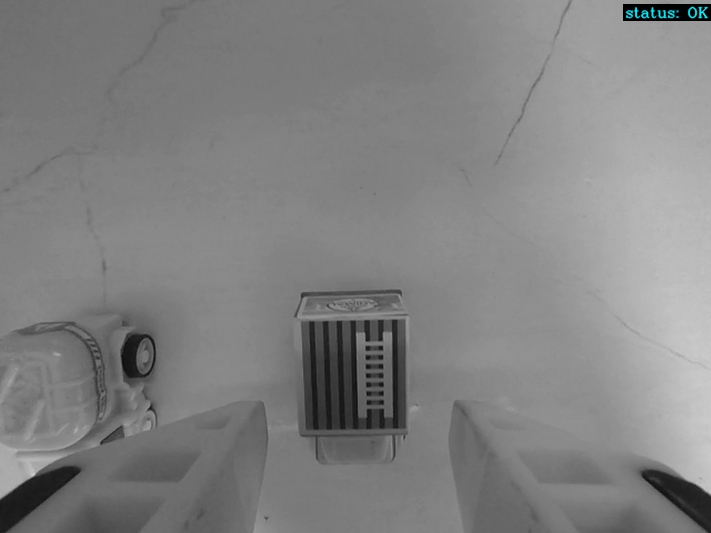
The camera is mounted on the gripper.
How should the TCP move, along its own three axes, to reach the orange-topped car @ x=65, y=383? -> left: 7.0 centimeters; up: 0.1 centimeters; forward: 0.9 centimeters
